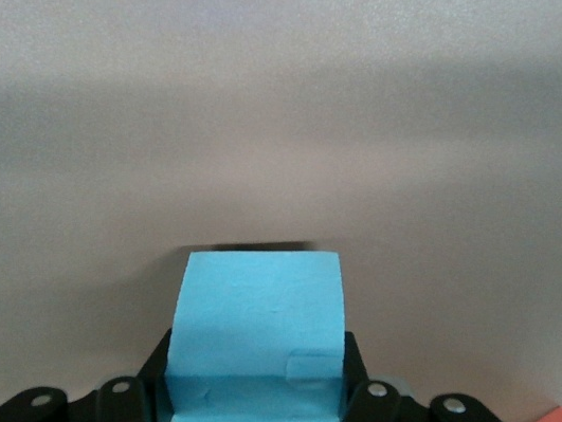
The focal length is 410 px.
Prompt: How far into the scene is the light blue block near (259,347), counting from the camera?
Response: 12.8 cm.

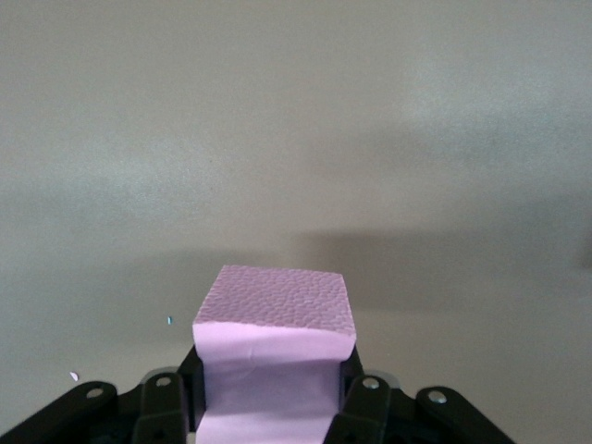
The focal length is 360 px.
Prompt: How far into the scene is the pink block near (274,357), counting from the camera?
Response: 13.0 cm.

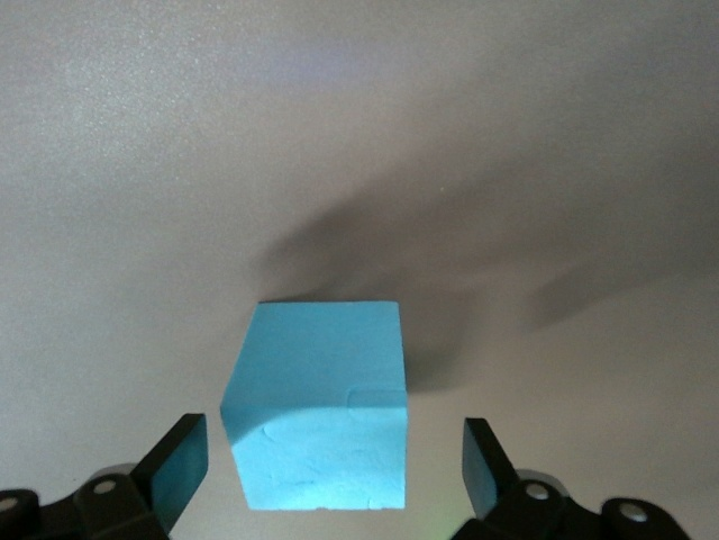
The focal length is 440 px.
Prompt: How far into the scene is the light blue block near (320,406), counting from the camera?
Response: 13.8 cm.

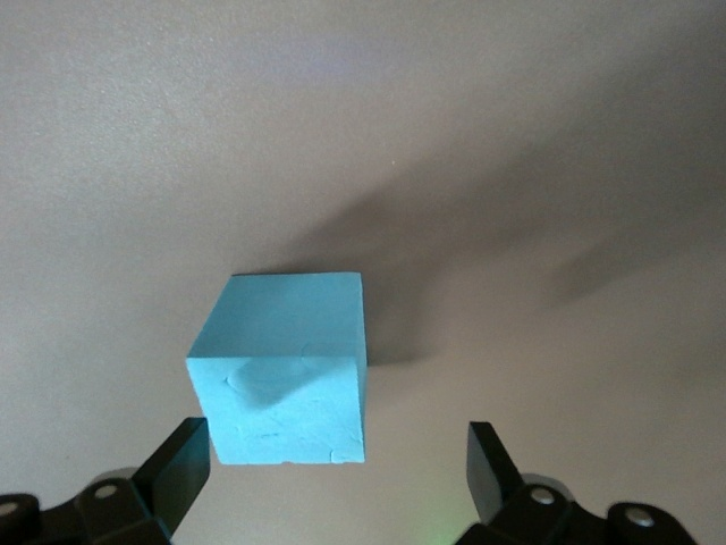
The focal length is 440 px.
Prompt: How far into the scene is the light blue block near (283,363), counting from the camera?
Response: 15.3 cm.

